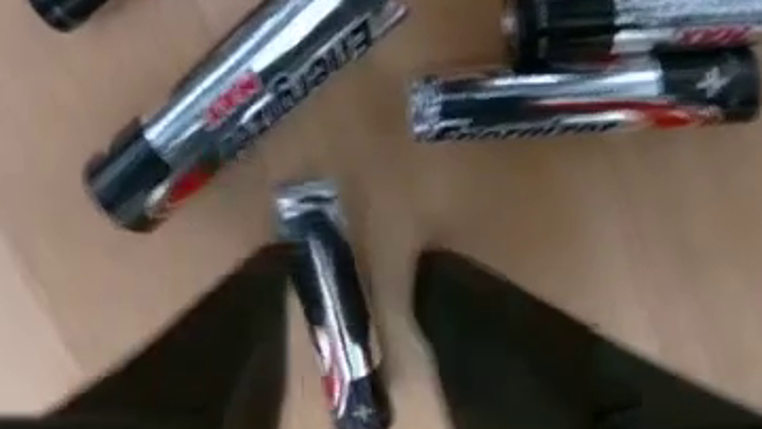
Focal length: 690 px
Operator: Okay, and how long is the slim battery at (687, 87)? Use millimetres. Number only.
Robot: 40
